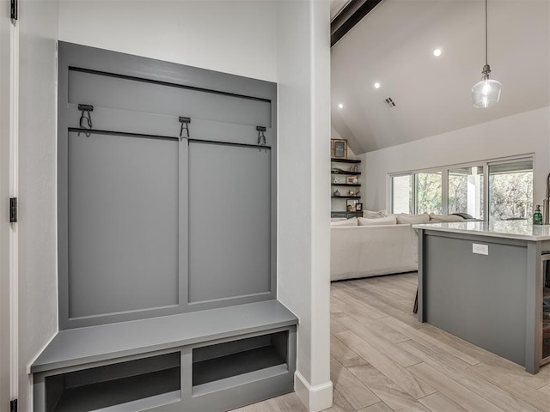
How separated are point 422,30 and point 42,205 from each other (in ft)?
17.5

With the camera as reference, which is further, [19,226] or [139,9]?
[139,9]

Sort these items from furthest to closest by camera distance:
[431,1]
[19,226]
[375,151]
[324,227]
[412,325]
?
[375,151] > [431,1] > [412,325] > [324,227] > [19,226]

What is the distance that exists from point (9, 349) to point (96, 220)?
29.7 inches

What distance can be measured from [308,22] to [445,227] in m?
2.12

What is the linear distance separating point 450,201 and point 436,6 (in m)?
3.80

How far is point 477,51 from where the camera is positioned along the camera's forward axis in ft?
14.2

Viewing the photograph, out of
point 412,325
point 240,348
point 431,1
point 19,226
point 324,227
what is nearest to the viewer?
point 19,226

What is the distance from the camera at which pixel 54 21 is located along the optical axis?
59.9 inches

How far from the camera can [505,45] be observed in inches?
161

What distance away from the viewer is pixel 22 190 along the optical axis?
121 centimetres

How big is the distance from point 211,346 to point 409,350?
1.54 metres

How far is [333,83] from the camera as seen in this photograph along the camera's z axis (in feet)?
21.8

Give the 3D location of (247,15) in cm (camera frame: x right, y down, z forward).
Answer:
(-20, -136, 201)

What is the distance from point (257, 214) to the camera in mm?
2061

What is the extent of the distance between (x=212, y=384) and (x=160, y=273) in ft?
2.40

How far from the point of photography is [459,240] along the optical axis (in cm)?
247

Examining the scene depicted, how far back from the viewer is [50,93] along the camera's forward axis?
150 centimetres

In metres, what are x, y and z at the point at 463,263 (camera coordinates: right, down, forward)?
(1.63, 0.49, 2.43)

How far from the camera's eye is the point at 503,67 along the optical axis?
14.3 feet

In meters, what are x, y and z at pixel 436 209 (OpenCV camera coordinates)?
(3.72, 0.09, 6.50)

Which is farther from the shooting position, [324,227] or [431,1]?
[431,1]
